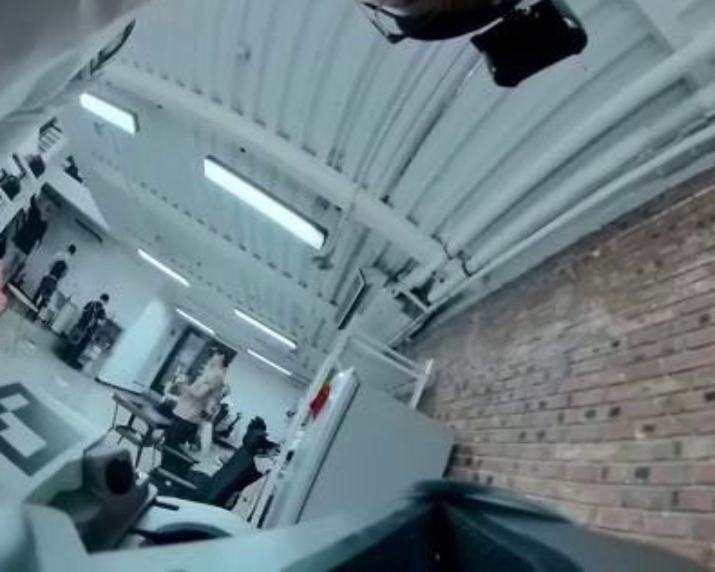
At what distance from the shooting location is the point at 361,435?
36.84 inches

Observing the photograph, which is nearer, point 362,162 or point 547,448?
point 547,448

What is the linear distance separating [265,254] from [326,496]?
3317 millimetres

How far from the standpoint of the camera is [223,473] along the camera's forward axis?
1637mm

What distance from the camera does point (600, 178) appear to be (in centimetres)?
90.5

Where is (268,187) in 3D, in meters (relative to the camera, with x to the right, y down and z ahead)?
(-0.866, -0.955, 2.750)

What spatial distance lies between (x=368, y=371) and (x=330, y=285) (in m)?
1.73

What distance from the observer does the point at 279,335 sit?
15.871ft

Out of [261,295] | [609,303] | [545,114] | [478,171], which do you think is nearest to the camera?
[609,303]

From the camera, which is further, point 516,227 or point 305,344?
point 305,344

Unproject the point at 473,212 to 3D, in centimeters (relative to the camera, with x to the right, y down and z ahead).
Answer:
(79.4, -55.4, 186.5)

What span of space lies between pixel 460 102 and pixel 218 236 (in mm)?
3526

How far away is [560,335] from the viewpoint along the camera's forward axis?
0.89 meters

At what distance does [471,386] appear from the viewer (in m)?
1.27

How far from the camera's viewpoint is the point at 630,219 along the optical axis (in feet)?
2.87

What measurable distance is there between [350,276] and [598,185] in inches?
100.53

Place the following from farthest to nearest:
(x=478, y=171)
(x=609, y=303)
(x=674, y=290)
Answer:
1. (x=478, y=171)
2. (x=609, y=303)
3. (x=674, y=290)

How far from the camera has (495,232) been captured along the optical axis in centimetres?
167.2

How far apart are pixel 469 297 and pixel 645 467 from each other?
1819 millimetres

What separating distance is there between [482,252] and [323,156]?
1435 mm

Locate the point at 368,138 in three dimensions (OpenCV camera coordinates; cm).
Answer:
(3.7, -103.2, 191.8)

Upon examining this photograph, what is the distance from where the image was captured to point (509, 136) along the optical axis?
139.2 centimetres

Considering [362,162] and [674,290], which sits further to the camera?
[362,162]
